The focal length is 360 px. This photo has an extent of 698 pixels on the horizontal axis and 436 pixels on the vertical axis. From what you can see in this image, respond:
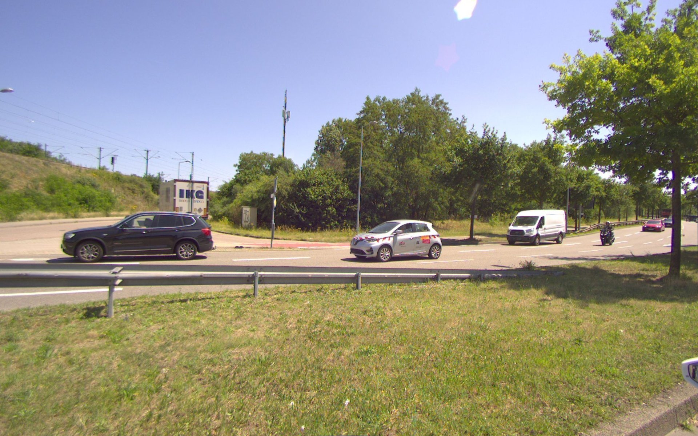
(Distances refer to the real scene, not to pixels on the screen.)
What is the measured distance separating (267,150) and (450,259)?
141ft

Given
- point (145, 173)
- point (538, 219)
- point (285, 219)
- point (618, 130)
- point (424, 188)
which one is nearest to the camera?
point (618, 130)

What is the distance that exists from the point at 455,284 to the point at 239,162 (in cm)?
4634

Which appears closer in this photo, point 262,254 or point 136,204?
point 262,254

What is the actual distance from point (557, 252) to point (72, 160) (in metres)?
58.8

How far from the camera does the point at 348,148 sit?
3404 centimetres

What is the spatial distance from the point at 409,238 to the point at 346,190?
1817 centimetres

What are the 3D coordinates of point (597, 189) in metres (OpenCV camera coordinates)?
(27.61, -3.40, 40.23)

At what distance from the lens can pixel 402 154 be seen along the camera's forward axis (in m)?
36.6

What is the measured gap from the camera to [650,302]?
20.1 ft

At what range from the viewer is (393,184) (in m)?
34.2

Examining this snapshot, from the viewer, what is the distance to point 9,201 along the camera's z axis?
28.2 metres

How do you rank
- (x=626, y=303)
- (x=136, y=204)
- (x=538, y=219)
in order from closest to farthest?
1. (x=626, y=303)
2. (x=538, y=219)
3. (x=136, y=204)

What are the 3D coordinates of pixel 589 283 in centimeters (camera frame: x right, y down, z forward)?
(539, 137, 809)

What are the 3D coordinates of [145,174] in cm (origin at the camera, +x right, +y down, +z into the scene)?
(-3670, -793, 6384)

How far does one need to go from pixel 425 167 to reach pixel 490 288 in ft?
90.1

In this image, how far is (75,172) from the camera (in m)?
46.4

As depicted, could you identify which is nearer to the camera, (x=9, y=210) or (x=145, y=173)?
(x=9, y=210)

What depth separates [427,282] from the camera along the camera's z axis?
7662 millimetres

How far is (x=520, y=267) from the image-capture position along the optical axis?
9.41 meters

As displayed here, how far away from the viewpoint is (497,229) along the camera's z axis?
36330 millimetres

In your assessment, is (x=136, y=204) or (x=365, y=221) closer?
(x=365, y=221)

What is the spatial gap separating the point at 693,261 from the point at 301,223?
82.6ft
